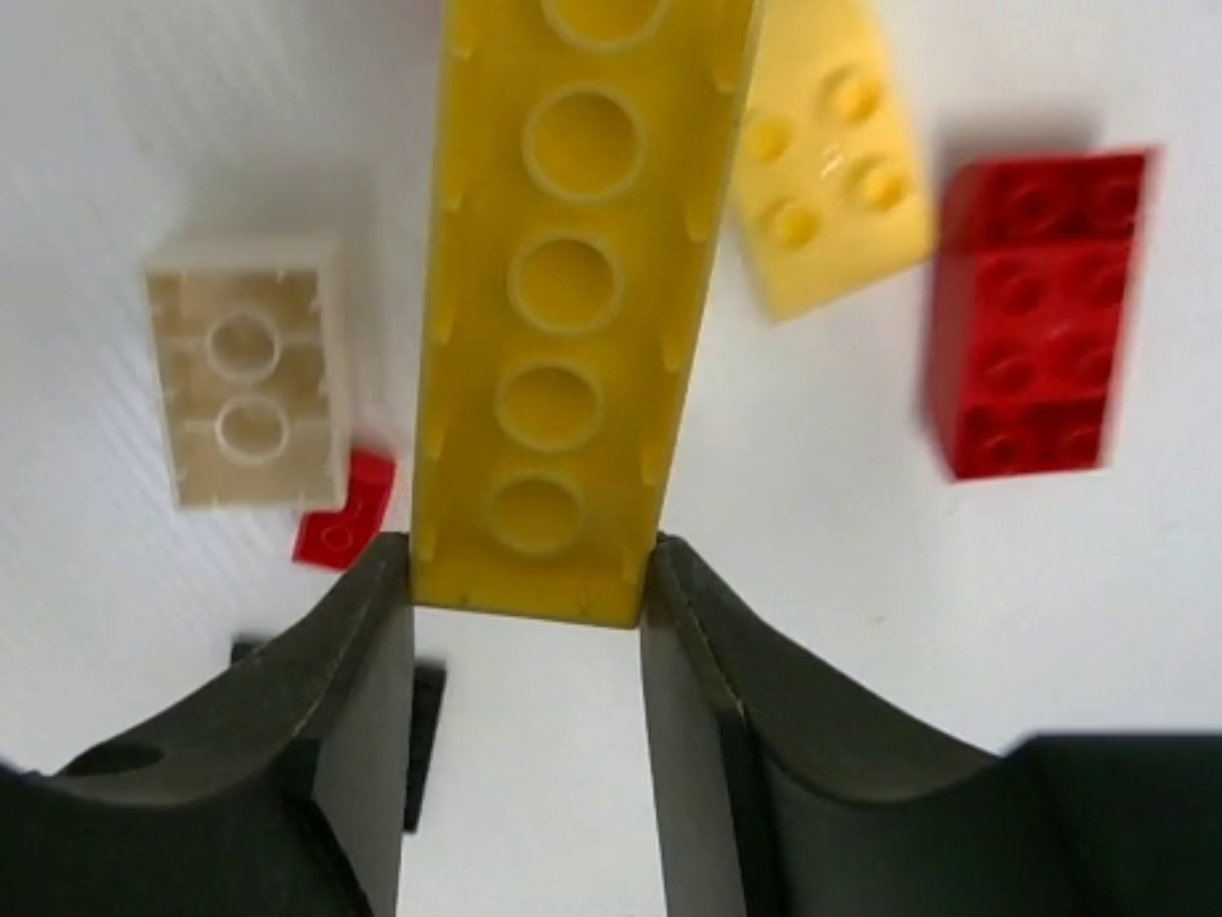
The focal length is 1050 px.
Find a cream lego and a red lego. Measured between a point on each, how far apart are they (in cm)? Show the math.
Cream lego: pixel (245, 376), depth ≈ 18.2 cm
Red lego: pixel (1040, 314), depth ≈ 19.0 cm
Offset in the image plane ≈ 14.3 cm
Depth offset = 19.0 − 18.2 = 0.8 cm
Straight-line distance = √(offset in the image plane² + depth offset²) = √(14.3² + 0.8²) = 14.3 cm
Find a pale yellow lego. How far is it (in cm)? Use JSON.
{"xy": [824, 166], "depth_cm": 17.8}
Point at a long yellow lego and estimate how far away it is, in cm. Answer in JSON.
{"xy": [593, 192], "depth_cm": 11.4}
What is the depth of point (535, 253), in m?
0.12
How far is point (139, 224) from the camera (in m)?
0.19
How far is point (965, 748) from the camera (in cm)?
7.8
